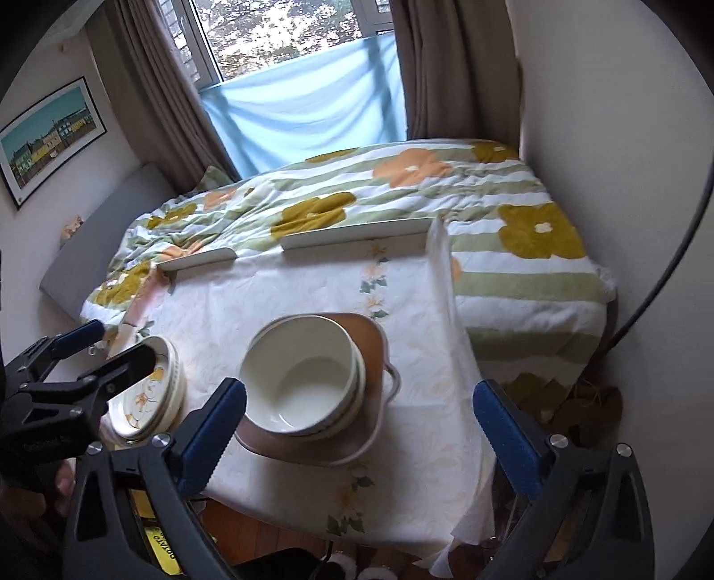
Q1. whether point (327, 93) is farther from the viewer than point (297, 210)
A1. yes

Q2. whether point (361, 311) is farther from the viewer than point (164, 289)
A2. no

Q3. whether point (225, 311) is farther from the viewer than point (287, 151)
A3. no

